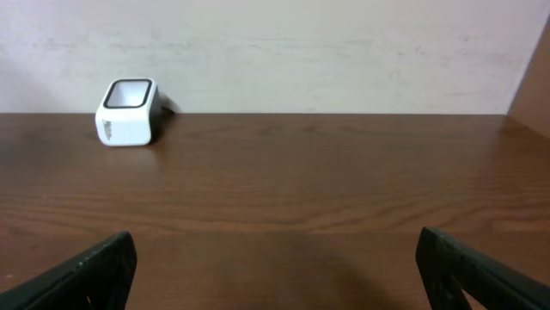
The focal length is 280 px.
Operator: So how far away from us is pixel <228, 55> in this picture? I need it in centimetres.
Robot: around 54.4 centimetres
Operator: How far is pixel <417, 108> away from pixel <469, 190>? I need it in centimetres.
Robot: around 26.4 centimetres
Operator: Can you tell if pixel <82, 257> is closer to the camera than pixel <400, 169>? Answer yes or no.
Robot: yes
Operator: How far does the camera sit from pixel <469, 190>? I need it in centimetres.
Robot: around 37.8 centimetres
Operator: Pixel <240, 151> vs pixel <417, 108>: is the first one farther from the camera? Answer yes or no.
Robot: no
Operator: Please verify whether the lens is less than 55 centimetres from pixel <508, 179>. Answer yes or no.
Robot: yes
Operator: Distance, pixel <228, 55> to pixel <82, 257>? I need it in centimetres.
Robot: around 52.0 centimetres
